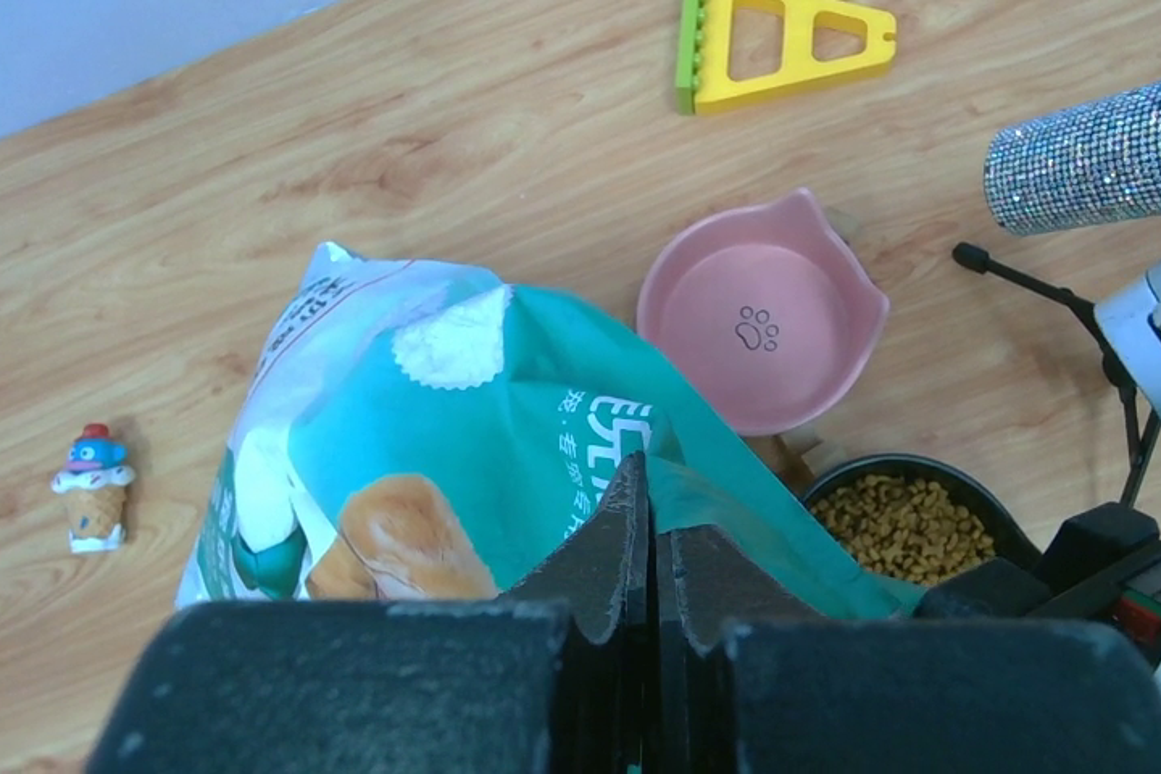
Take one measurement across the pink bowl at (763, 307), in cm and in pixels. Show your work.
Physical size: about 12.5 cm
Edge pixels: (696, 224), (828, 407)
Apparent size = sqrt((828 - 696)^2 + (407 - 224)^2) = 226 px
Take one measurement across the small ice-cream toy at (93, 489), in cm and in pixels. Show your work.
Physical size: about 7.8 cm
Edge pixels: (93, 424), (93, 550)
Apparent size = 550 - 424 = 126 px
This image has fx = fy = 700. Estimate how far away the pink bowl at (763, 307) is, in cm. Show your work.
Depth = focal length * physical size / apparent size = 700 * 12.5 / 226 = 38.7 cm
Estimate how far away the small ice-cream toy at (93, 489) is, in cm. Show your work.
Depth = focal length * physical size / apparent size = 700 * 7.8 / 126 = 43.3 cm
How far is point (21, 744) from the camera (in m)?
0.431
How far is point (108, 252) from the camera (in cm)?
48.9
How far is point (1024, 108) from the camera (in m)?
0.432
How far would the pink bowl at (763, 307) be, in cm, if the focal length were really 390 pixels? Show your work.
Depth = focal length * physical size / apparent size = 390 * 12.5 / 226 = 21.6 cm
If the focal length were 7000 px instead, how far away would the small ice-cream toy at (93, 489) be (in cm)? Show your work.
Depth = focal length * physical size / apparent size = 7000 * 7.8 / 126 = 433.3 cm
